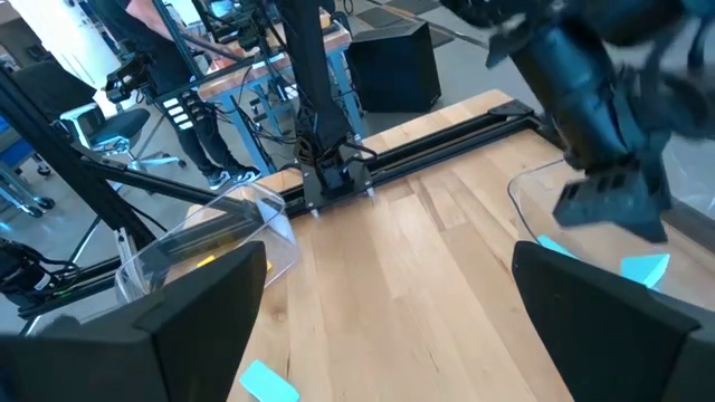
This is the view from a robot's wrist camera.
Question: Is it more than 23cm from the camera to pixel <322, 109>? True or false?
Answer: true

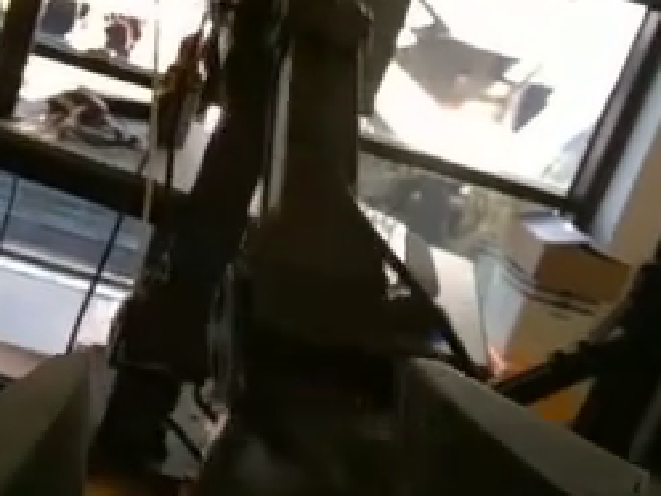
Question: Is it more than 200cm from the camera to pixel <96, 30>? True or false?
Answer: true

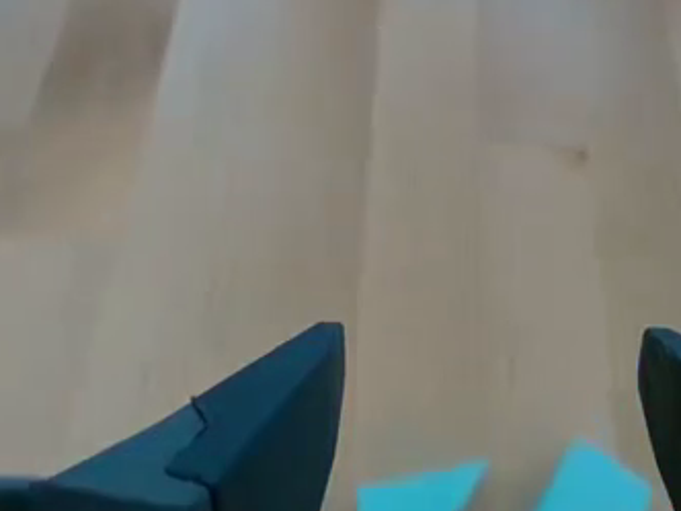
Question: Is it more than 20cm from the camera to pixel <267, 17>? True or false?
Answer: true

